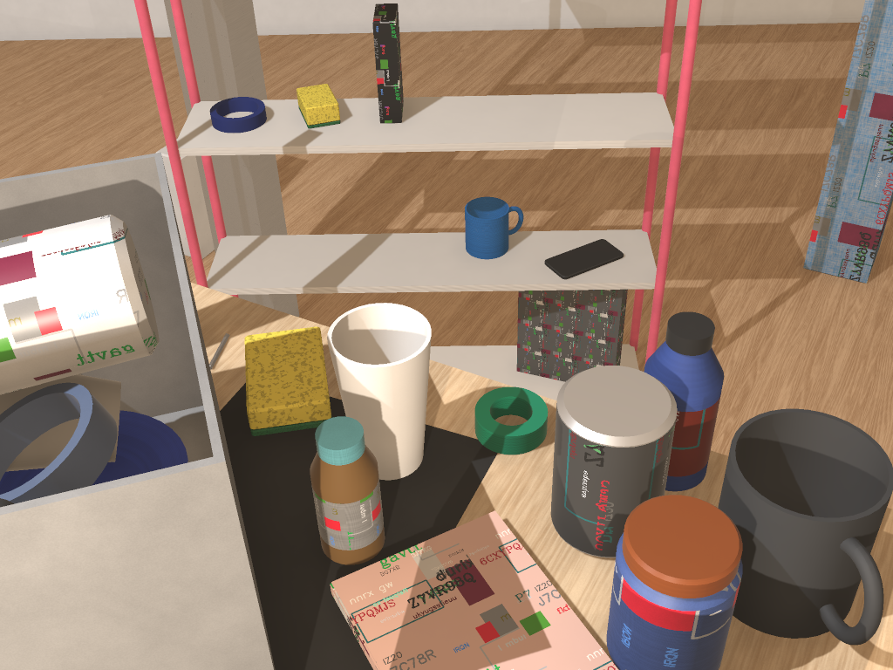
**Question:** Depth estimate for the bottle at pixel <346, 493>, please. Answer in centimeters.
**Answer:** 62.3 centimetres

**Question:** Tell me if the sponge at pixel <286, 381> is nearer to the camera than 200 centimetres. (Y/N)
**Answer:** Y

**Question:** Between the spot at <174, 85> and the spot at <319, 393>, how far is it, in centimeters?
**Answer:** 296.6 centimetres

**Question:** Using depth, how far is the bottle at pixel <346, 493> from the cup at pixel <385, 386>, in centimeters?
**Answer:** 7.6 centimetres

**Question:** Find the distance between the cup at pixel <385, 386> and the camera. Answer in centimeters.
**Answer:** 65.8 centimetres

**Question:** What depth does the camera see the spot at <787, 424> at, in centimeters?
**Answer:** 62.1 centimetres

